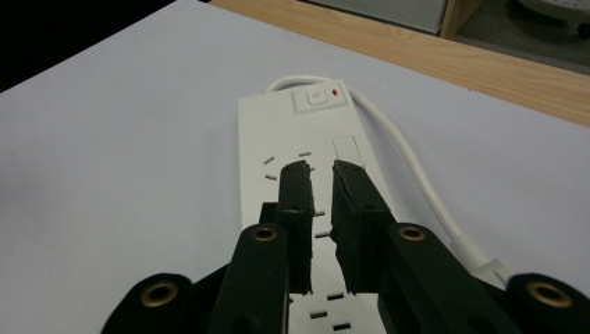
how far away is the tiny red light seen at <334, 91> from the camera in this shot
In centimeters, please. Number only. 22.9
Give the range difference of the surface at <14, 219> relative to the surface at <376, 313>. In centimeters, please. Number only. 9.2
Is the surface at <265, 71> further away from the camera than the surface at <486, 226>? yes
How far is the surface at <164, 18> beyond the power strip seen at <269, 139> as seen from the camera? In centimeters, please. Number only. 19.5
The tiny red light seen at <334, 91> and the power strip seen at <269, 139>: distance? In centimeters, please. Number only. 6.5
